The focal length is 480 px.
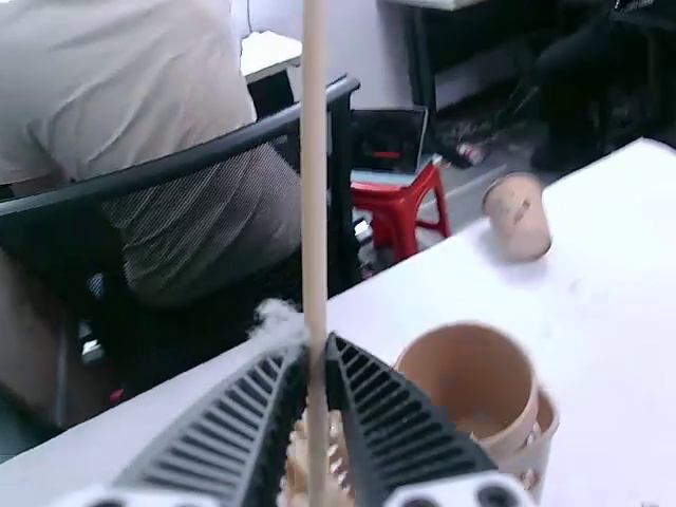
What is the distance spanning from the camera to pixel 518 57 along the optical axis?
247.1 centimetres

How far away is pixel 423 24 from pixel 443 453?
242.3cm

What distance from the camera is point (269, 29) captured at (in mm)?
2037

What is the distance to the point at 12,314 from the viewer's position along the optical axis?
44.45 inches

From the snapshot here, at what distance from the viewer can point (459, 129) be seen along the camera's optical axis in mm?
2510

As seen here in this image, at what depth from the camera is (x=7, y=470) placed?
1.746ft

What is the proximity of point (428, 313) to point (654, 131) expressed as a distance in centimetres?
170.7

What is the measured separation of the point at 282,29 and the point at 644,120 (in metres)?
1.48

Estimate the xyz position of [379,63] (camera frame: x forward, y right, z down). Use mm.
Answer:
(2326, 200, -937)

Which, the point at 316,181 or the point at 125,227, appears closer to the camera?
the point at 316,181

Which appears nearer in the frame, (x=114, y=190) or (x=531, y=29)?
(x=114, y=190)

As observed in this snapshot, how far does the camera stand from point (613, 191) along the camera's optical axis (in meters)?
0.57

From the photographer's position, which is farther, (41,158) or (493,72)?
(493,72)

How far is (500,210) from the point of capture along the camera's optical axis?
54.6cm

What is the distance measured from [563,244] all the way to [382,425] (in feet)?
1.64

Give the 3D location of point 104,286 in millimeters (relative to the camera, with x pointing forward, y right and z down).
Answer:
(703, -344, 44)

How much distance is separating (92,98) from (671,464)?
654mm

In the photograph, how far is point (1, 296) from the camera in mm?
1112

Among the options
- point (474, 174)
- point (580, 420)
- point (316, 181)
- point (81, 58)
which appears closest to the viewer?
point (316, 181)

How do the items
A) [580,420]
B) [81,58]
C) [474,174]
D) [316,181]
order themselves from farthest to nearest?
[474,174] > [81,58] > [580,420] > [316,181]

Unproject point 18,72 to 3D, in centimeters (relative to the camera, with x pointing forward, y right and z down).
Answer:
(51.9, -34.9, -20.1)

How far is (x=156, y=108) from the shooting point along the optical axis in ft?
1.91

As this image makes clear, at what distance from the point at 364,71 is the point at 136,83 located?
1.92 meters
